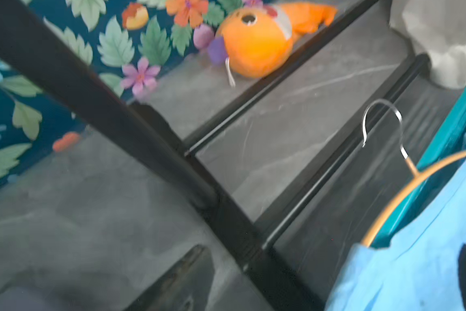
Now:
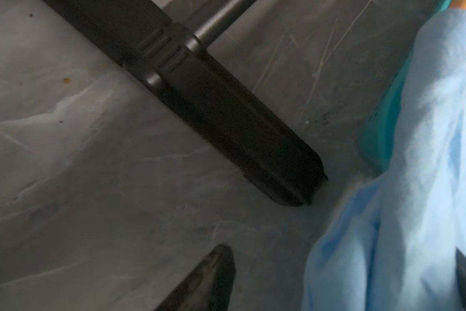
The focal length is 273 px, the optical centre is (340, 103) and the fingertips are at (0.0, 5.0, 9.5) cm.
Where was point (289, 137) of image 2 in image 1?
[312, 304]
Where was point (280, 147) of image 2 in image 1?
out of view
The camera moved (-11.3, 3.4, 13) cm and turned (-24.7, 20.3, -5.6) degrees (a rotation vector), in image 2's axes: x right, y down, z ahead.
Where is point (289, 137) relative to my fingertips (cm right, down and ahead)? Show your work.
Same point in image 1: (312, 304)
Lens distortion: small
Without the rotation = (312, 304) rotated by (24.7, -20.3, 5.6) degrees = (208, 162)
Shift in x = 208 − 289 = -81 px
Pixels from centre = 208 − 340 = -132 px
Depth = (focal length × move right − pixels from centre × move ahead) ÷ shift = (273 × (-11.3) − (-132) × 13) ÷ (-81) = (-3084.9 − (-1716)) ÷ (-81) = -1368.9 ÷ (-81) = 16.9 cm
Right of the camera = (x − centre x) × depth ÷ focal length = (289 − 340) × 16.9 ÷ 273 = -3.2 cm
Down from the camera = (y − centre y) × depth ÷ focal length = (137 − 103) × 16.9 ÷ 273 = 2.1 cm
From the fingertips = (right, down, depth) − fingertips = (-3.2, 2.1, 16.9) − (0.0, 5.0, 9.5) = (-3.2, -2.9, 7.4) cm
If I closed now, would that point be between the fingertips? no
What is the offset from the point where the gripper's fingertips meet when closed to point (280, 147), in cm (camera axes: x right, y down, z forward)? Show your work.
Same point in image 1: out of view, so can't triangulate
Depth by eye ≈ 16.8 cm
Right of the camera ≈ -3.7 cm
Down from the camera ≈ 2.5 cm
From the fingertips = (right, down, depth) − fingertips = (-3.7, 2.5, 16.8) − (0.0, 5.0, 9.5) = (-3.7, -2.5, 7.3) cm
If I closed now, would that point be between the fingertips? no
